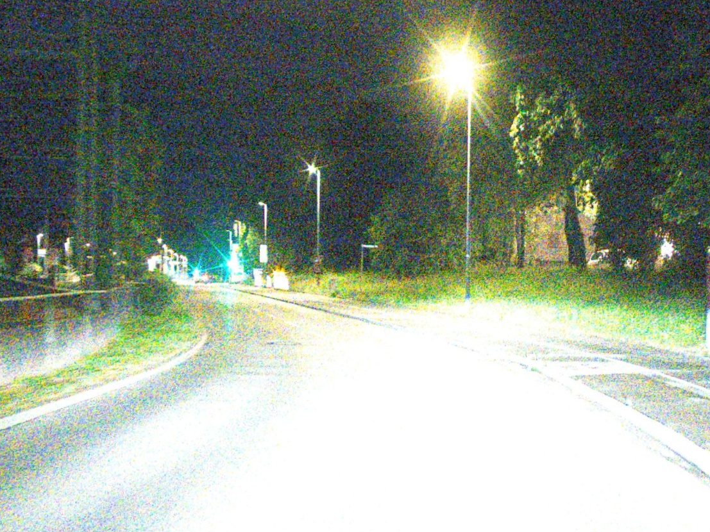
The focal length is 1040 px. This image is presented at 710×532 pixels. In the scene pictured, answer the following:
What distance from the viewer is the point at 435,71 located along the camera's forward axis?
46570 mm

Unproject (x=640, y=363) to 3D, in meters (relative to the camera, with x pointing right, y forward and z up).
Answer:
(4.60, 16.34, -1.50)

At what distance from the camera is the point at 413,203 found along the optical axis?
67023mm

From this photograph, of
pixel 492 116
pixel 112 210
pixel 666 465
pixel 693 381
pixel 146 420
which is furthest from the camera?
pixel 492 116

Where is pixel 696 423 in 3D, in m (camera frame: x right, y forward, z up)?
(3.34, 9.85, -1.47)

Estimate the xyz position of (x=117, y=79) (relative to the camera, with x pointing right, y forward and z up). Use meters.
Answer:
(-5.33, 24.24, 4.01)

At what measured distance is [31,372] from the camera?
12.9 meters

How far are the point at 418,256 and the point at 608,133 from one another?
3245 centimetres

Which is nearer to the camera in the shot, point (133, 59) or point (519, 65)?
point (133, 59)

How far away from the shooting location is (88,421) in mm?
9985

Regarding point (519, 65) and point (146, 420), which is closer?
point (146, 420)

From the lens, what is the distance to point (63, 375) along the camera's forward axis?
12676 millimetres

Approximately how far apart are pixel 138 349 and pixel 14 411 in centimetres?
623

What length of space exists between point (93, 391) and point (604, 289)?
64.0 feet

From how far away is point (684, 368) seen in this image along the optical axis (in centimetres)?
1550

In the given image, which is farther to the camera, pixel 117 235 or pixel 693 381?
pixel 117 235

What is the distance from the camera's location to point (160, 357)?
52.2 ft

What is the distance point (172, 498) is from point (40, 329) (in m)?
7.29

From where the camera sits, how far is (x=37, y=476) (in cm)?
748

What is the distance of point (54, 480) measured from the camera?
7.33 m

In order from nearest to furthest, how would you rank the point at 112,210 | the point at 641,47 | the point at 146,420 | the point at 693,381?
the point at 146,420, the point at 693,381, the point at 112,210, the point at 641,47

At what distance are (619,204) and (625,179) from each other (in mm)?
2555

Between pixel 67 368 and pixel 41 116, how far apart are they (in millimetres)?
18286
